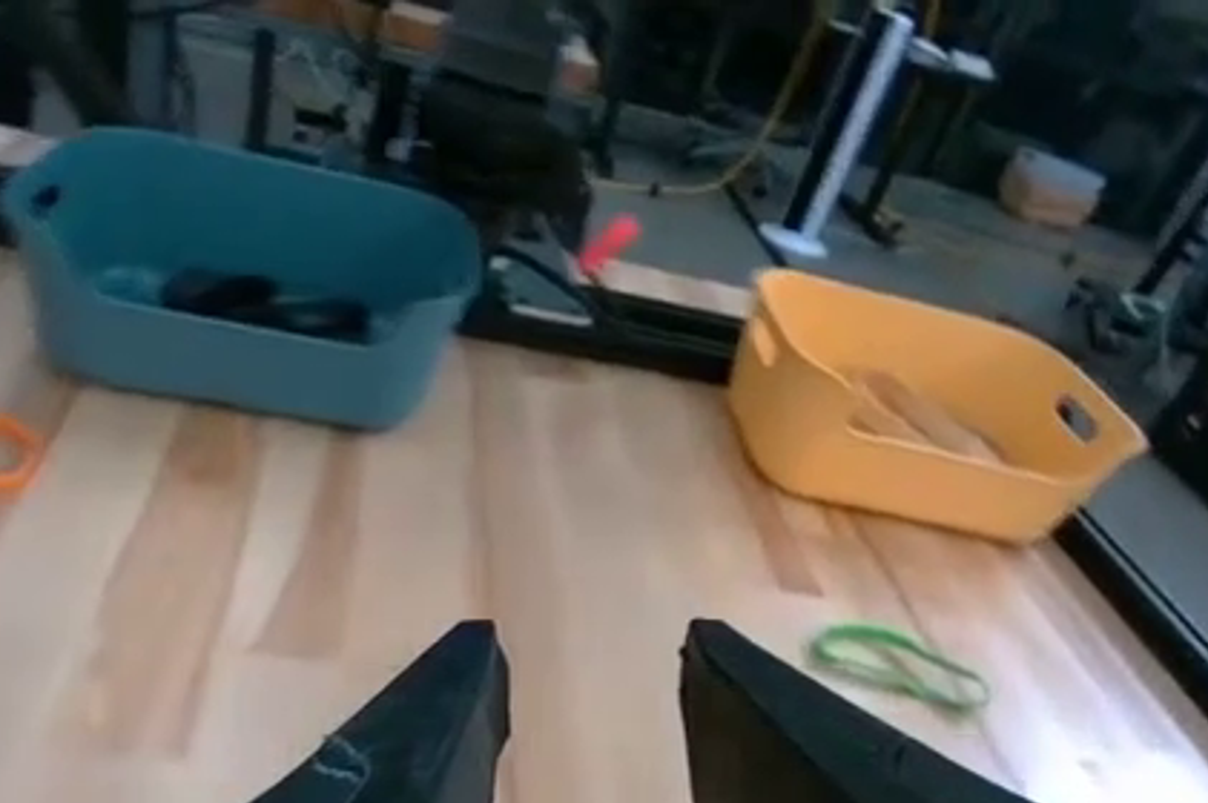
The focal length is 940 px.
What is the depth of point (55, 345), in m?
0.414
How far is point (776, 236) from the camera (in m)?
3.831
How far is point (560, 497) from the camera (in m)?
0.454
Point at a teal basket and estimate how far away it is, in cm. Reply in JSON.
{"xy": [142, 202], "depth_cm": 49.2}
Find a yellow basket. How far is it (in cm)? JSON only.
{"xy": [913, 414], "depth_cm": 57.9}
